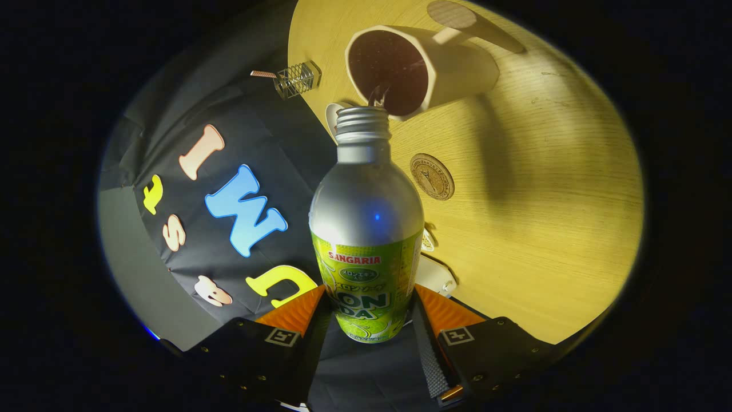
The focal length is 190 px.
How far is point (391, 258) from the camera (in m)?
0.087
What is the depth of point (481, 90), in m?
0.108
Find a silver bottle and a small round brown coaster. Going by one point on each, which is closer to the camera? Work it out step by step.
Silver bottle: at (366, 217), depth ≈ 8.0 cm
Small round brown coaster: at (432, 176), depth ≈ 31.7 cm
Comparison: 8.0 < 31.7
Closer to the camera: silver bottle
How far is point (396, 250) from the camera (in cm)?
8.7
